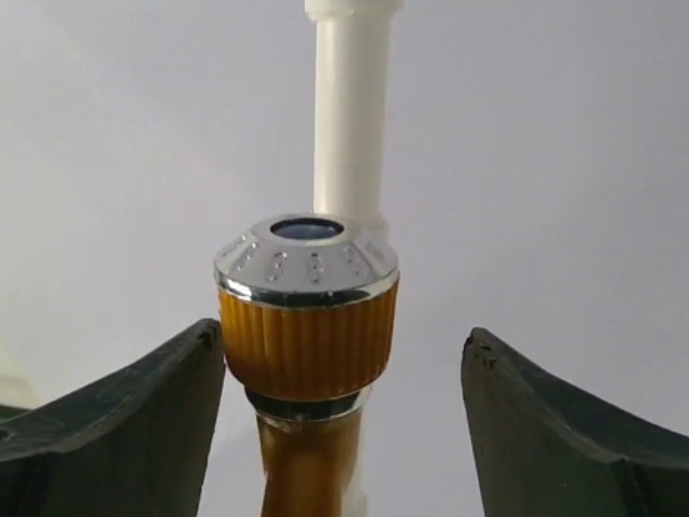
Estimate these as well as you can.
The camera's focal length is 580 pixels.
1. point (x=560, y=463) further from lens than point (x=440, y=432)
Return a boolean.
False
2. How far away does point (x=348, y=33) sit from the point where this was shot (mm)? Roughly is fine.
184
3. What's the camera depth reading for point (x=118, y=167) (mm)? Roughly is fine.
544
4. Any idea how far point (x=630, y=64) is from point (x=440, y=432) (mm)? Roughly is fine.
479
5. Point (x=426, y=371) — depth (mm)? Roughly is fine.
646
